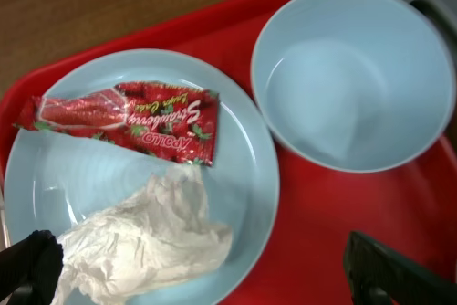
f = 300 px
1. Which way does the red snack wrapper seen at 152,117 need to move, left or right, to be horizontally centred in the photo?
A. left
B. right
B
2. right or left: where does the pale blue plate seen at 71,175 have to go to get to the white napkin seen at 146,245?
A. right
B. left
A
3. Is the width of the red snack wrapper seen at 152,117 larger than 0.09 m?
A. Yes
B. No
B
4. On screen, must the white napkin seen at 146,245 move down or up to reach the red snack wrapper seen at 152,117?
A. up
B. down
A
5. Vertically in the frame, which direction is the white napkin seen at 146,245 from the pale blue plate seen at 71,175: down or up?
A. up
B. down
B
